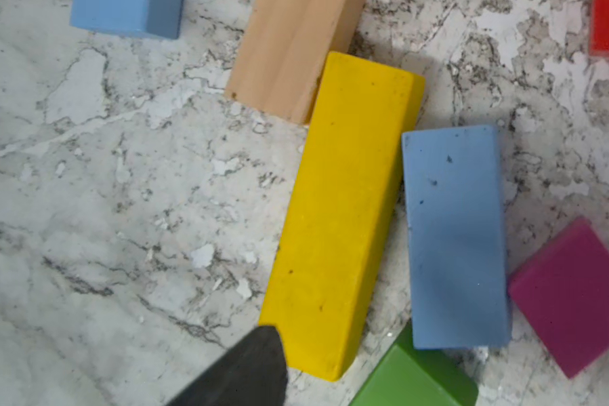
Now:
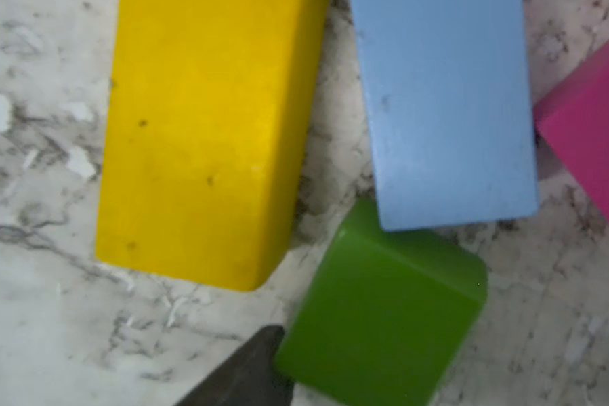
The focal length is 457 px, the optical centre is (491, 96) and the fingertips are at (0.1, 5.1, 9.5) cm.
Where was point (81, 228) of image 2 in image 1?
[237, 330]
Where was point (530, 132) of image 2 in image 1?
[503, 291]
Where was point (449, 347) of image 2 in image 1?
out of view
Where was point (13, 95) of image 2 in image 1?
[216, 245]
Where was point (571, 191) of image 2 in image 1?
[533, 332]
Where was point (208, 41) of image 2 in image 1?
[330, 228]
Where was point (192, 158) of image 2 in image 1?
[312, 294]
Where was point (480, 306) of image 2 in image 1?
out of view
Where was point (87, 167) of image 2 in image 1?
[247, 291]
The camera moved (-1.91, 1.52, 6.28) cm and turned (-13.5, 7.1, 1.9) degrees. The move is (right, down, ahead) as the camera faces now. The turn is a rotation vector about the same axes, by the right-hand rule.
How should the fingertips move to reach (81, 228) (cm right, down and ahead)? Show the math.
In image 1: (237, 330)
Lens distortion: small
With the camera's turn undone = (237, 330) rotated by (13.5, -7.1, -1.9) degrees = (191, 227)
Disparity in x = 191 - 81 = 110 px
Pixels from centre = 191 - 491 = -300 px
Depth = (focal length * move right - pixels from centre * move ahead) / disparity = (457 * (-1.91) - (-300) * 6.28) / 110 = (-872.87 - (-1884)) / 110 = 1011.13 / 110 = 9.2 cm
Right of the camera: about -8.3 cm
Down from the camera: about 2.5 cm
From the fingertips = (right, down, depth) - fingertips = (-8.3, 2.5, 9.2) - (0.1, 5.1, 9.5) = (-8.4, -2.6, -0.3) cm
Would the fingertips close on that exact spot? no
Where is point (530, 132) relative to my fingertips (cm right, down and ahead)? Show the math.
In image 1: (503, 291)
Lens distortion: small
With the camera's turn undone = (503, 291) rotated by (13.5, -7.1, -1.9) degrees = (451, 174)
Disparity in x = 451 - 530 = -79 px
Pixels from centre = 451 - 491 = -40 px
Depth = (focal length * move right - pixels from centre * move ahead) / disparity = (457 * (-1.91) - (-40) * 6.28) / (-79) = (-872.87 - (-251.2)) / (-79) = -621.67 / (-79) = 7.9 cm
Right of the camera = (x - centre x) * depth / focal length = (530 - 491) * 7.9 / 457 = 0.7 cm
Down from the camera = (y - centre y) * depth / focal length = (132 - 96) * 7.9 / 457 = 0.6 cm
From the fingertips = (right, down, depth) - fingertips = (0.7, 0.6, 7.9) - (0.1, 5.1, 9.5) = (0.6, -4.5, -1.6) cm
Would the fingertips close on that exact spot? no
